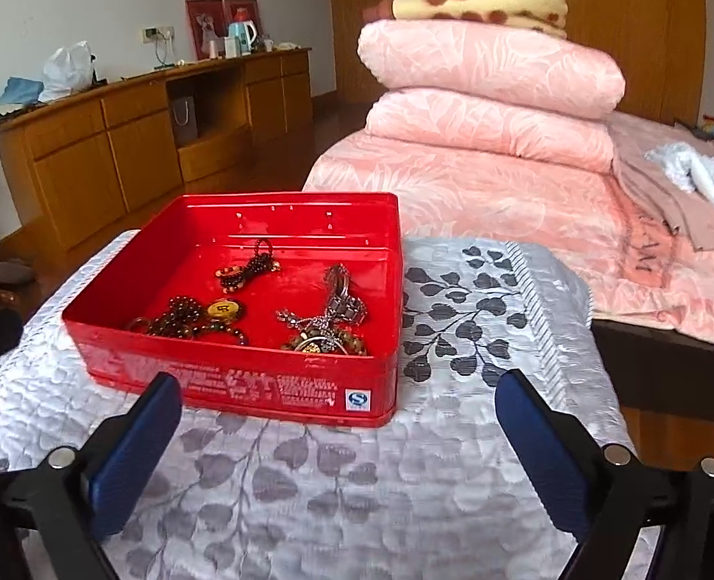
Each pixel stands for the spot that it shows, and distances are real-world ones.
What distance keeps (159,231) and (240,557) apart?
32.0 centimetres

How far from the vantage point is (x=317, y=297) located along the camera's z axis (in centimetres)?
36.3

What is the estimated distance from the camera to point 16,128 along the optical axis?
973 millimetres

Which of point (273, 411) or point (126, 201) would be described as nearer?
point (273, 411)

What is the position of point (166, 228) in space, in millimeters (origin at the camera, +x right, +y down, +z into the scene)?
(-203, -63, 381)

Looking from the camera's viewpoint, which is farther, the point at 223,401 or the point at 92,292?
the point at 92,292

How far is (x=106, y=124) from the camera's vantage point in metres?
1.32

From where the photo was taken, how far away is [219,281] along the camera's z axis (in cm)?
38.7

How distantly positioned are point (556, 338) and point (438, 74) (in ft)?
2.38

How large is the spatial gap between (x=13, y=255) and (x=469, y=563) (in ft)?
6.88

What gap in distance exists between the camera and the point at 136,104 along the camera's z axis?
1426mm

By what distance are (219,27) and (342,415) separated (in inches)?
115.16

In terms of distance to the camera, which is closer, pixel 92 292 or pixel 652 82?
pixel 92 292

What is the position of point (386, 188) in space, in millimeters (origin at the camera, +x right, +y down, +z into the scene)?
(61, -205, 779)

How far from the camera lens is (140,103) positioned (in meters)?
1.45

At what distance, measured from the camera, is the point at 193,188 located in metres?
1.82

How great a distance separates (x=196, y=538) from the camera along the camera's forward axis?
0.590ft
